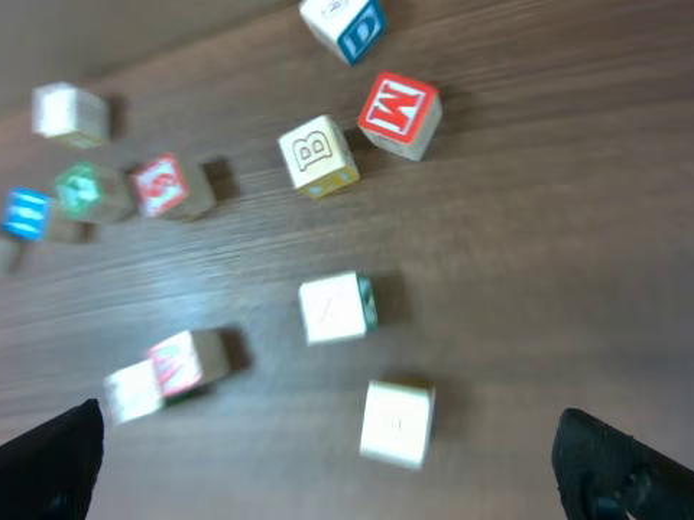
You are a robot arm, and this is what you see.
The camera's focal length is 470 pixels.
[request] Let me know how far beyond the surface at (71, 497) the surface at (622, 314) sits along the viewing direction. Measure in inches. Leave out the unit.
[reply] 5.6
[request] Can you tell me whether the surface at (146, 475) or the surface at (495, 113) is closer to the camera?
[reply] surface at (495, 113)
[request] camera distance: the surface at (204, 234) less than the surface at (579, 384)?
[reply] no
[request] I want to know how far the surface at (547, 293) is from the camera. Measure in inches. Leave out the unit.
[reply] 9.3
